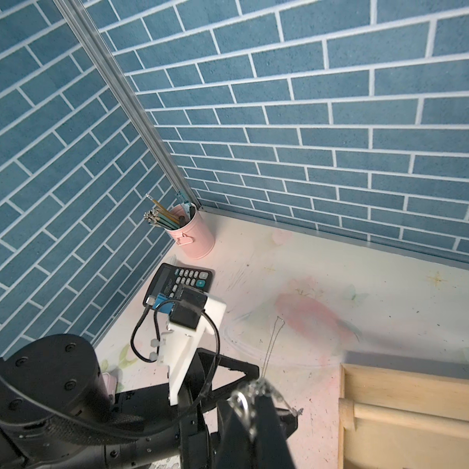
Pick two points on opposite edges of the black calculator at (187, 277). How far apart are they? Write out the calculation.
Physical size: about 16.0 cm
Endpoints: (149, 287), (210, 271)
Apparent size = sqrt((210 - 149)^2 + (287 - 271)^2) = 63 px
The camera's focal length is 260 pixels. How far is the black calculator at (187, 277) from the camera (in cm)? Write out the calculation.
Distance = focal length * physical size / apparent size = 260 * 16.0 / 63 = 66.0 cm
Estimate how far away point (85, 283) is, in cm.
67.5
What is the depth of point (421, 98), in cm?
35.2
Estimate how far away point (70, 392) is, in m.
0.172
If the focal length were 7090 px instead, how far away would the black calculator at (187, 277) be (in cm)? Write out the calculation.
Distance = focal length * physical size / apparent size = 7090 * 16.0 / 63 = 1800.6 cm
